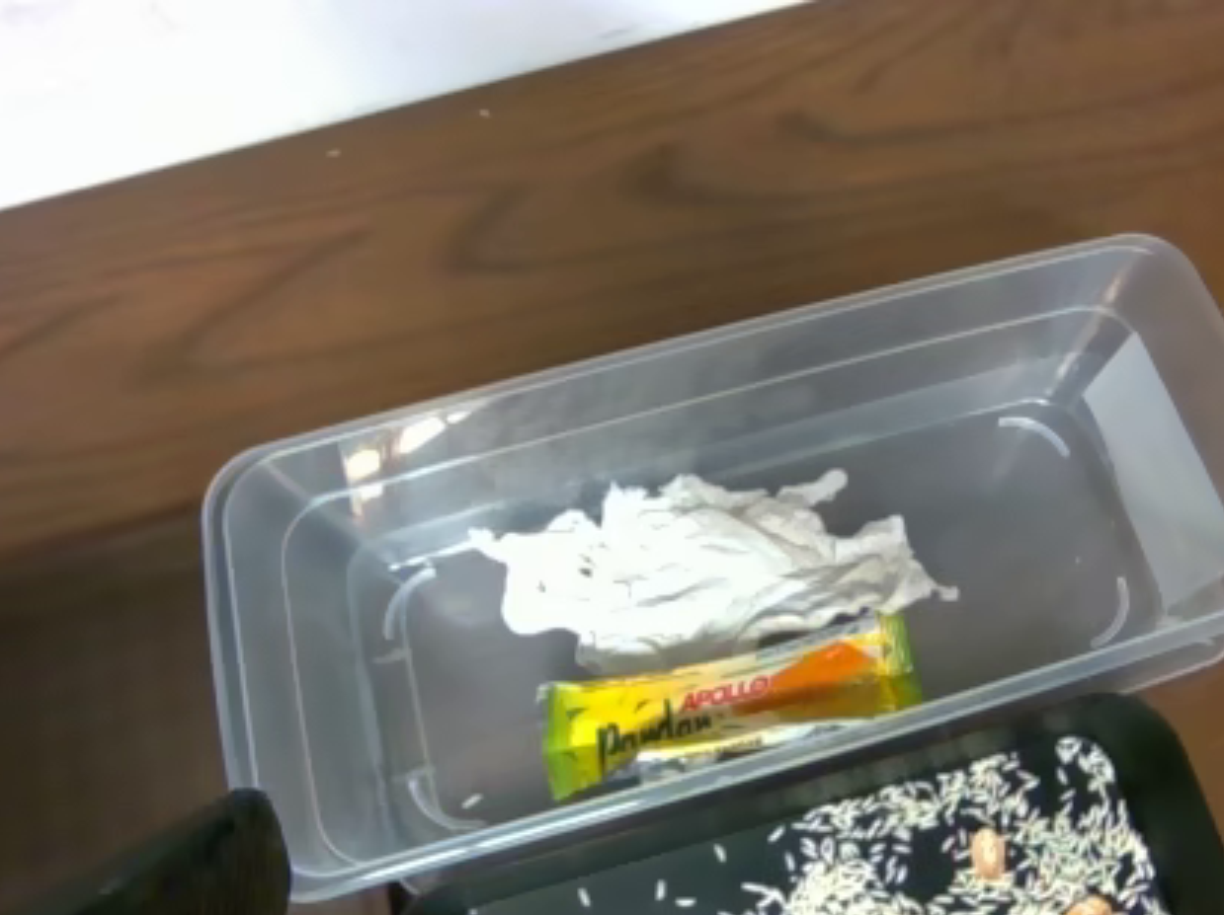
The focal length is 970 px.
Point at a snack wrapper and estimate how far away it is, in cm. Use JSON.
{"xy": [718, 709], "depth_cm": 34.2}
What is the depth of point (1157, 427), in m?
0.345
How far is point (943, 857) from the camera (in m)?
0.351
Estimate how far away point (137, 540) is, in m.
0.385
